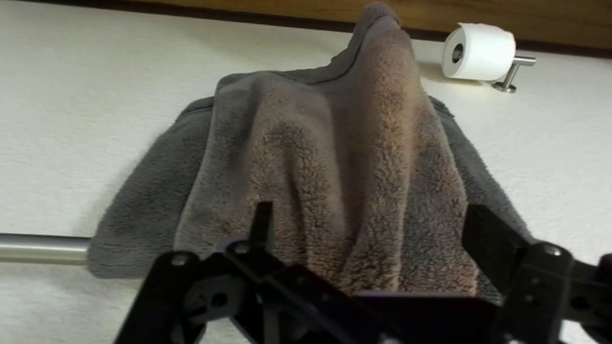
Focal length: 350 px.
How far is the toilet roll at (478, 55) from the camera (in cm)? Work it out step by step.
True size: about 12.3 cm
Edge pixels: (477, 79), (481, 24)
Size in pixels = sqrt((481 - 477)^2 + (79 - 24)^2) = 55 px
Depth = focal length * true size / size in pixels = 350 * 12.3 / 55 = 78.3 cm
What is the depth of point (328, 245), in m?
0.207
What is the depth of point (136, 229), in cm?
23.7
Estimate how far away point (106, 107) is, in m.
0.566
